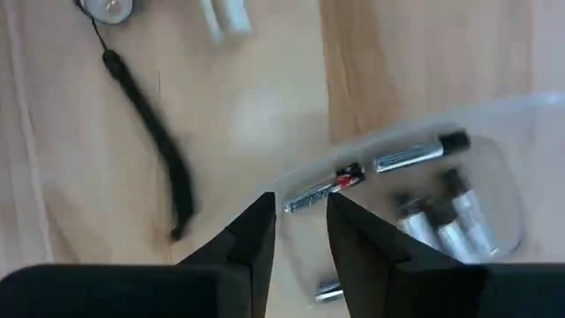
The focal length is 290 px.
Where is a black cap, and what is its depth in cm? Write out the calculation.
Location: (455, 141)
Opposite edges: (442, 145), (468, 138)
Span in the image = sqrt((468 - 442)^2 + (145 - 138)^2) = 27 px
Physical span ≈ 1.3 cm
Depth = focal length * physical span / span in the image = 290 * 1.3 / 27 = 14.0 cm
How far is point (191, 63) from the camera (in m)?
0.162
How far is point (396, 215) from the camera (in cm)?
14.4
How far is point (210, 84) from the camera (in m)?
0.160
